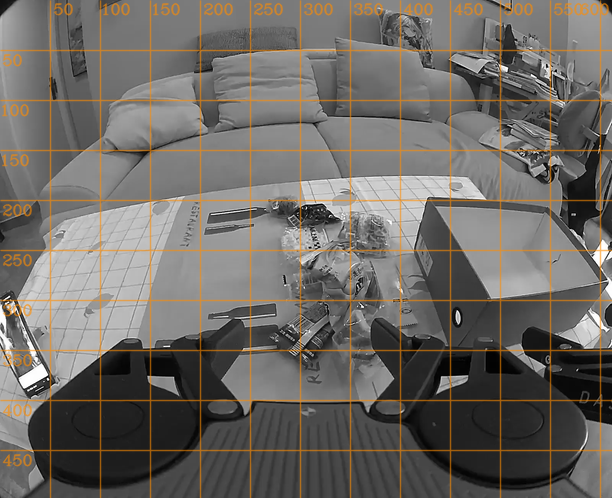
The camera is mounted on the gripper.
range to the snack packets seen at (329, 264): 34.8cm
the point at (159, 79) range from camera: 116.9cm
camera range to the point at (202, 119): 102.5cm
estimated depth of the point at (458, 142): 91.2cm
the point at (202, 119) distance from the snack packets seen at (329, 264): 99.9cm
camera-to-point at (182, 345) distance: 8.9cm
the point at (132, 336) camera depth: 36.0cm
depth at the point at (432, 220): 40.2cm
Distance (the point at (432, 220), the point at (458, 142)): 74.0cm
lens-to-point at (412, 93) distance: 109.9cm
